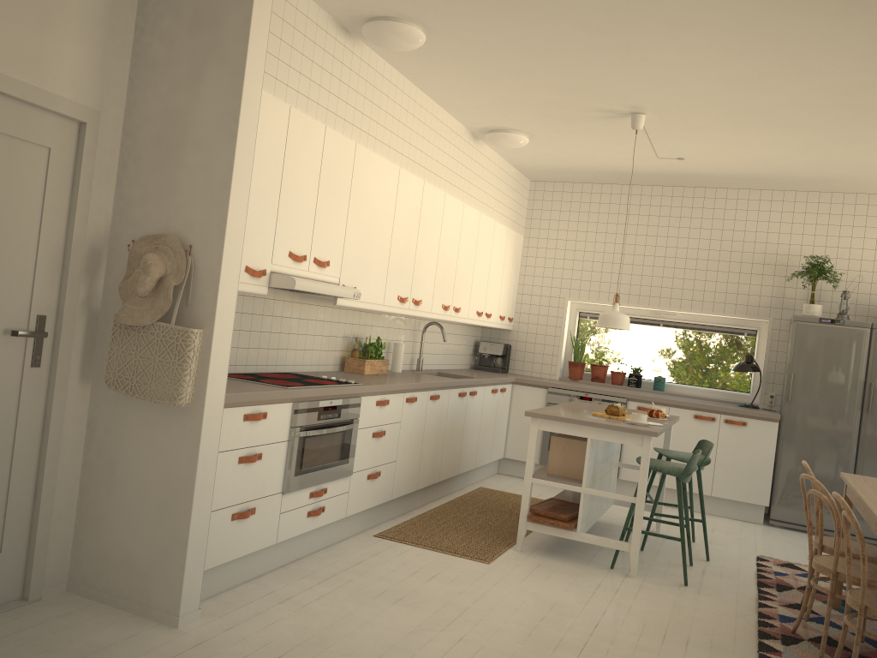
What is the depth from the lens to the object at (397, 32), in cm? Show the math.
Edge pixels: (362, 26), (425, 42)
Actual span across the line of sight ≈ 35.2 cm
Apparent span = √((425 - 362)² + (42 - 26)²) = 65 px
Focal length ≈ 760 px
Distance = focal length × actual span / apparent span = 760 × 35.2 / 65 = 411.6 cm
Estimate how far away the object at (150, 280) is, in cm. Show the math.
Edge pixels: (165, 234), (139, 325)
Actual span across the line of sight ≈ 38.5 cm
Apparent span = √((165 - 139)² + (325 - 234)²) = 95 px
Distance = focal length × actual span / apparent span = 760 × 38.5 / 95 = 308.0 cm
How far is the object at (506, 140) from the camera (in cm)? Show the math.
Edge pixels: (484, 136), (528, 142)
Actual span across the line of sight ≈ 35.4 cm
Apparent span = √((528 - 484)² + (142 - 136)²) = 44 px
Distance = focal length × actual span / apparent span = 760 × 35.4 / 44 = 611.5 cm
